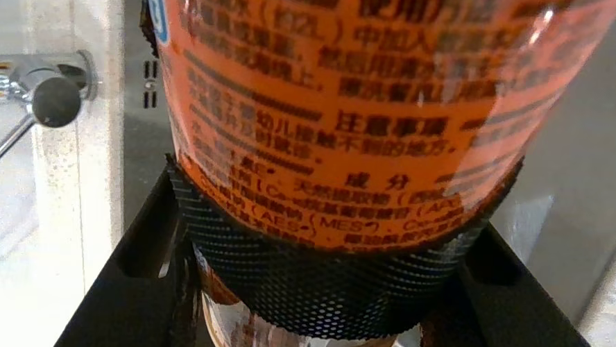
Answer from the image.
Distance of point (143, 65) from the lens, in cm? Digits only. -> 42.1
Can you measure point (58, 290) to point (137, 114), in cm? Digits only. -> 30.7
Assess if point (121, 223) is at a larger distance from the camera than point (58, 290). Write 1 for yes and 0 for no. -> 0
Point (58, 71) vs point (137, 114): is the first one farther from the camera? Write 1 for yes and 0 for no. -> 0
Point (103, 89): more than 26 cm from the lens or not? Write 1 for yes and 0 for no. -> 1
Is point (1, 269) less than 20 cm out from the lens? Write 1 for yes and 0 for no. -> 0
